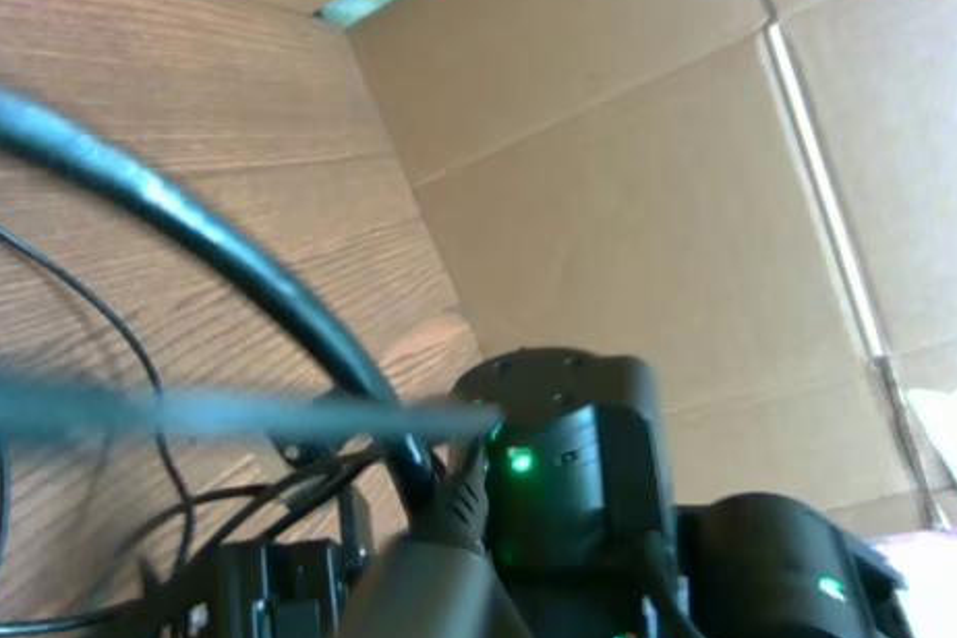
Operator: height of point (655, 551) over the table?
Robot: Around 280 mm.
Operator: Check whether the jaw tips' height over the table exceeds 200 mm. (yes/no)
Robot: Yes.
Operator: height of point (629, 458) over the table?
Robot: Around 283 mm.
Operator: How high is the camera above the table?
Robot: Around 335 mm.
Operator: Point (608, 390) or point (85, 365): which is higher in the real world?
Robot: Point (608, 390).
